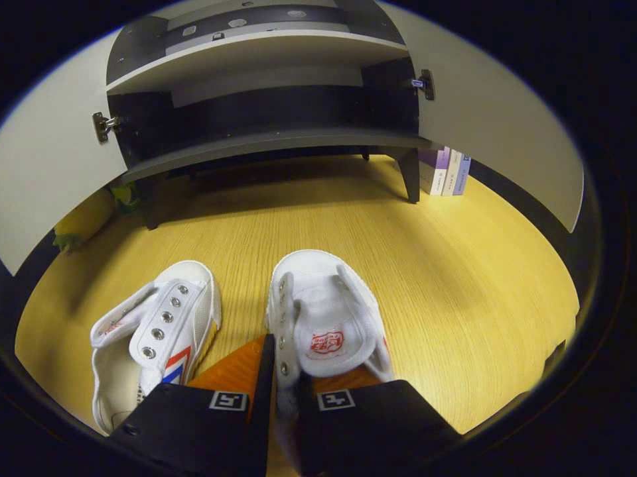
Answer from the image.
> In this picture, how far from the camera is the spot at pixel (453, 208) (centimeters)?
Around 34.5 cm
> In this picture, how far from the camera is the cabinet at (267, 142) (centimeters)?
Around 23.3 cm
> In this picture, how far from the camera is the spot at pixel (290, 364) (centimeters)?
Around 9.6 cm
> In this picture, how far from the camera is the spot at pixel (188, 346) (centimeters)?
Around 11.8 cm
> In this picture, how far from the camera is the spot at pixel (392, 336) (centimeters)?
Around 16.4 cm
> In this picture, how far from the camera is the spot at pixel (380, 271) (centimeters)?
Around 22.9 cm
> Guess how far the spot at pixel (171, 179) is from the lens. I need it in centimeters.
Around 53.0 cm
> what depth is the spot at pixel (411, 135) at
I need it in centimeters.
Around 26.9 cm
